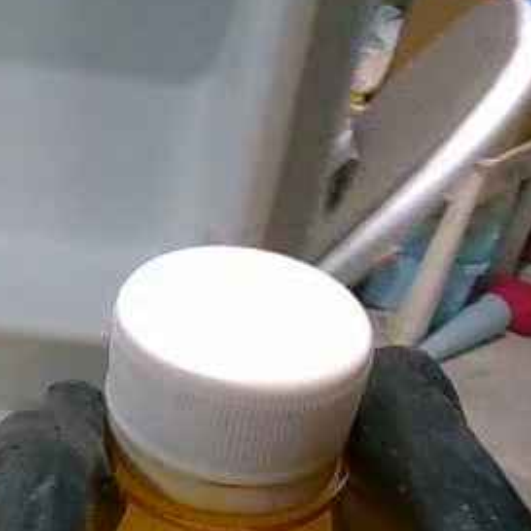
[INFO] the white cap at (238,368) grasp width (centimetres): 2.6
